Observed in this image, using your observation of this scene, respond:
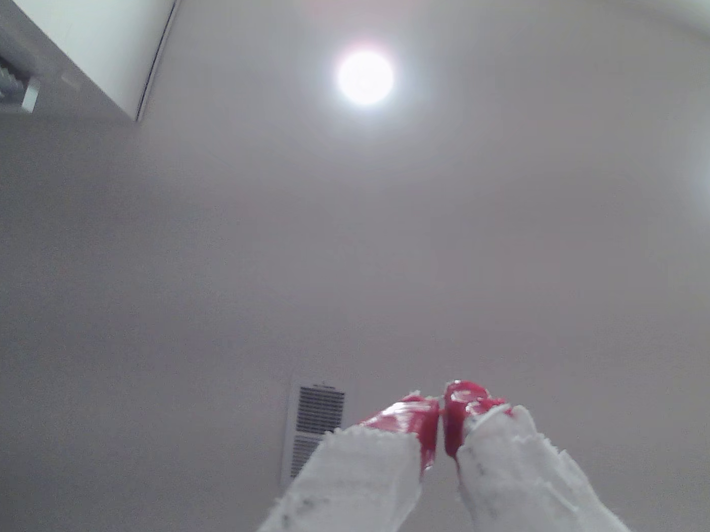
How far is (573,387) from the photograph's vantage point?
1606mm

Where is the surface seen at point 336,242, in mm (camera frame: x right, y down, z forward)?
(-50, -61, 1639)

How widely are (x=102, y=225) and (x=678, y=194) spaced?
1.712 metres

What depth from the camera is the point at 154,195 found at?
1.645m

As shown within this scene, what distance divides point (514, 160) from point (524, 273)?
319 mm

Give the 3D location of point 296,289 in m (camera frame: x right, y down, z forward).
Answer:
(-0.153, 0.062, 1.623)

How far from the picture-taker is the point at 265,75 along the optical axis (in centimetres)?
168.8

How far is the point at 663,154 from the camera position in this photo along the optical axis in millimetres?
1698

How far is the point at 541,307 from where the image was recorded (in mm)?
1631

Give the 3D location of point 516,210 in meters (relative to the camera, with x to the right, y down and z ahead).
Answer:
(0.439, -0.153, 1.660)

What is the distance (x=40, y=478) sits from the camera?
1.543m

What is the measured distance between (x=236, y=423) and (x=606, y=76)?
1.493 meters

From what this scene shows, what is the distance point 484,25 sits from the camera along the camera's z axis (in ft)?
5.675

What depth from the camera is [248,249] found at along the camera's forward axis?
1633 millimetres

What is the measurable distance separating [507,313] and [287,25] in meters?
1.043

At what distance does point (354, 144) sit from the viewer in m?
1.671

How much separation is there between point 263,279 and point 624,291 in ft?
3.295

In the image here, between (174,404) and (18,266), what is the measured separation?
654 millimetres
